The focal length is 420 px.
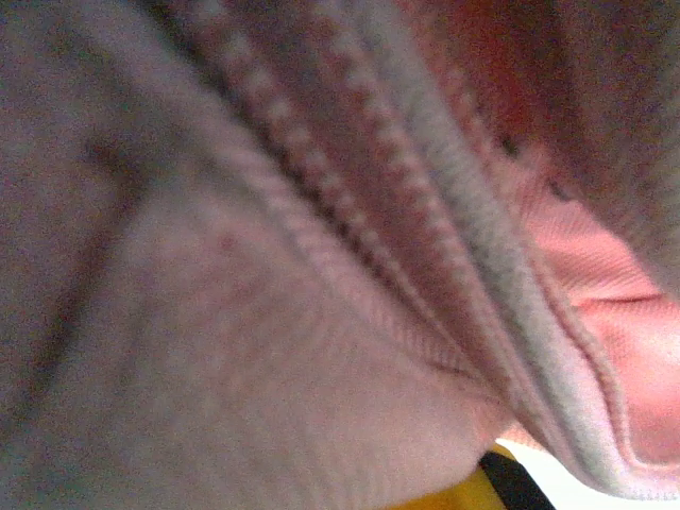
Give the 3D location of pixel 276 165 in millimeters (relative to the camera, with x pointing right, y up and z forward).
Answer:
(-15, 21, 100)

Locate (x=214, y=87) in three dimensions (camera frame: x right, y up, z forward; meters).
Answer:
(-0.028, 0.037, 0.092)

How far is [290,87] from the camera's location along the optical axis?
96 millimetres

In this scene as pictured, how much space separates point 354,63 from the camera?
9.4 cm

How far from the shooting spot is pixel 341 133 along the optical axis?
9.9cm

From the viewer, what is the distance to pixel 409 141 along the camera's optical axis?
0.327 feet

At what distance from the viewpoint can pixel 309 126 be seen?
99 mm

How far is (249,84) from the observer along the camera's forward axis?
0.094 metres

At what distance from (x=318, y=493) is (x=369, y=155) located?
7.3 cm

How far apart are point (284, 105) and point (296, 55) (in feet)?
0.037

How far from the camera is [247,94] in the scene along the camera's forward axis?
94 millimetres

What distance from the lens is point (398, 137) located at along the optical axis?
0.099 metres

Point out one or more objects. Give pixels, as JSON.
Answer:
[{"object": "student bag", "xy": [267, 320]}]
